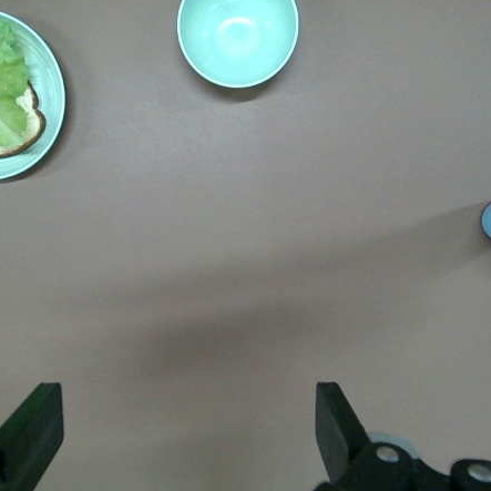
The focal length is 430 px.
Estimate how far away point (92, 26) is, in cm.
52.1
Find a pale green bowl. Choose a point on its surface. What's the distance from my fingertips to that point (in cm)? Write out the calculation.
Where the fingertips would meet: pixel (190, 392), depth ≈ 16.4 cm
Pale green bowl: pixel (237, 19), depth ≈ 51.2 cm
Forward = object depth − fingertip depth = 51.2 − 16.4 = 34.8 cm
Right of the fingertips ≈ 3.5 cm
Down from the fingertips ≈ -31.4 cm
Straight-line distance = √(forward² + right² + down²) = √(34.8² + 3.5² + (-31.4)²) = 47.0 cm
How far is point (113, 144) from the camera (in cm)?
53.9
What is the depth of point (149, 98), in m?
0.532
